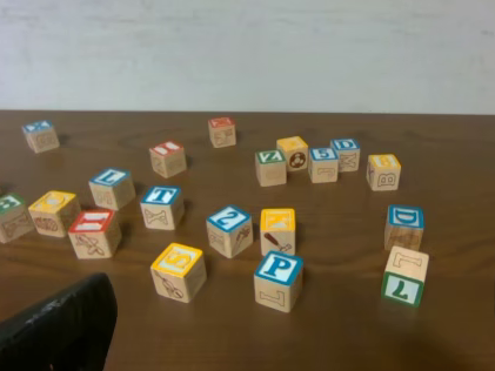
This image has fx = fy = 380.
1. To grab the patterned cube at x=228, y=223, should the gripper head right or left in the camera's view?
left
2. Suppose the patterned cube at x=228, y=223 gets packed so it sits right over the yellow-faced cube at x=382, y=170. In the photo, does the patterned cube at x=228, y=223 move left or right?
right
